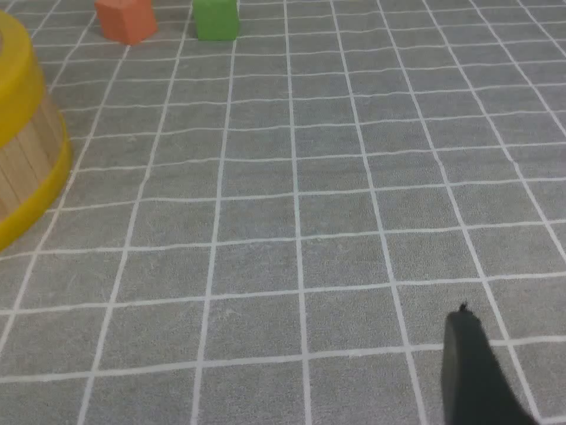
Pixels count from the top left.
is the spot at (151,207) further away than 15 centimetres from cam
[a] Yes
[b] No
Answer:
a
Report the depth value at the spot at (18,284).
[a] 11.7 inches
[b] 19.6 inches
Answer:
a
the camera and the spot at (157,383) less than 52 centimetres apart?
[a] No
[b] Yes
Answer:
b
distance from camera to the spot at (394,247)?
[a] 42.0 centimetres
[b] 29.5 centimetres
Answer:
b
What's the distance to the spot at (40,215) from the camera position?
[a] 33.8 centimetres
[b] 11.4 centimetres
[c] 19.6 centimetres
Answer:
a
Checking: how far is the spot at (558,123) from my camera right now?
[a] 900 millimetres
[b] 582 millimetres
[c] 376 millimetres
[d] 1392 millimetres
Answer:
c
